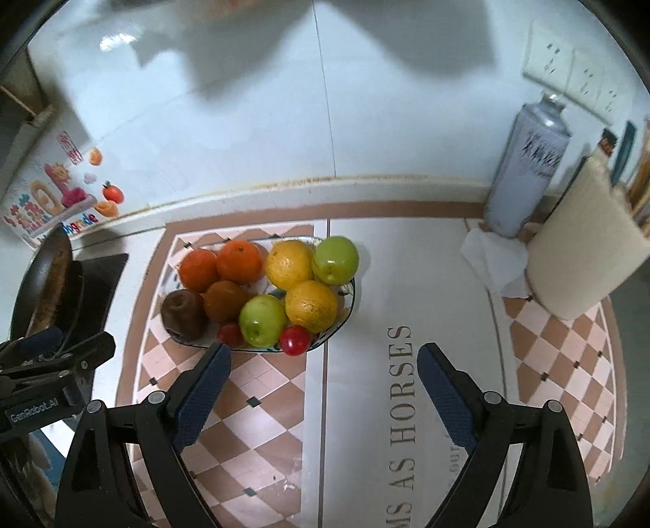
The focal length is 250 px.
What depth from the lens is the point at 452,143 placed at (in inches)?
11.60

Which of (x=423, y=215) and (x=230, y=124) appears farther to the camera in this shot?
(x=423, y=215)

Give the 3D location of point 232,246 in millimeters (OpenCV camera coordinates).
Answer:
(-117, -38, 307)

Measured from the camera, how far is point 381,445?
0.735ft

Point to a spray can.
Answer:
(528, 163)

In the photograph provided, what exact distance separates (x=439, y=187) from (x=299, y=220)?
23.6cm

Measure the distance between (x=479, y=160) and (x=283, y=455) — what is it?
491mm

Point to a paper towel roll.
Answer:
[585, 248]

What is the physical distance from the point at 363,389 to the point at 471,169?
36.5 centimetres

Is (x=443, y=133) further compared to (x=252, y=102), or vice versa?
(x=443, y=133)

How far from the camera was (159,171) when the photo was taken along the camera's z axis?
1.106ft

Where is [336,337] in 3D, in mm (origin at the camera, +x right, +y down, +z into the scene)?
(16, 73, 294)

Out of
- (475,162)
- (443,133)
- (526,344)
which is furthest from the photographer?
(475,162)

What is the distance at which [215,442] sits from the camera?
238 millimetres

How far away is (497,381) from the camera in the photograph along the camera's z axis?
0.236 meters

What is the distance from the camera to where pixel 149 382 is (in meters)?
0.281

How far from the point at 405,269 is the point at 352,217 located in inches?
4.70

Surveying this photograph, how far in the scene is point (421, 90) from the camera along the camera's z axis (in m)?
0.232

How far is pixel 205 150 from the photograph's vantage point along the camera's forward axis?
12.43 inches
